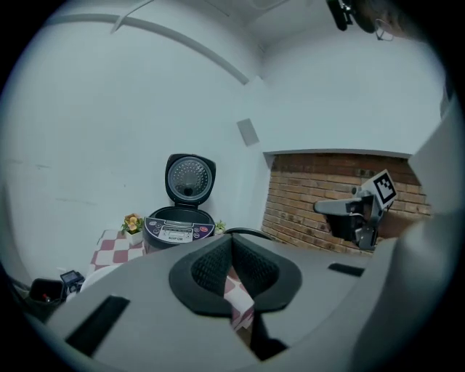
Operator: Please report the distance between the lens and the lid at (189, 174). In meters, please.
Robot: 0.557 m.
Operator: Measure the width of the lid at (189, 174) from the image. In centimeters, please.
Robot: 25.7 cm.
